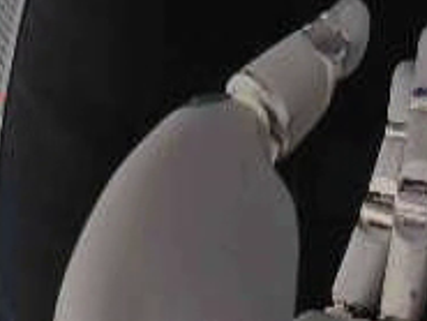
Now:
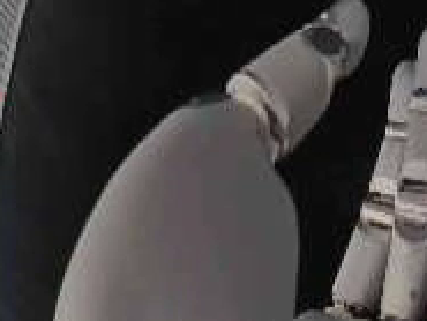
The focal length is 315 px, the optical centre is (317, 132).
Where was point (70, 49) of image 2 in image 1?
[69, 47]
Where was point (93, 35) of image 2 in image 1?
[92, 31]
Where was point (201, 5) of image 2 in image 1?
out of view
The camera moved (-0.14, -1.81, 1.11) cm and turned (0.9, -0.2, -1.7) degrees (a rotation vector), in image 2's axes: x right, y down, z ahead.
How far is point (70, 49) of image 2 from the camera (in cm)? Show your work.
In image 1: (69, 47)
Lens distortion: too large to triangulate
Estimated depth ≈ 72.8 cm
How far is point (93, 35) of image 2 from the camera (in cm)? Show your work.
In image 1: (92, 31)
Lens distortion: too large to triangulate
Estimated depth ≈ 69.5 cm
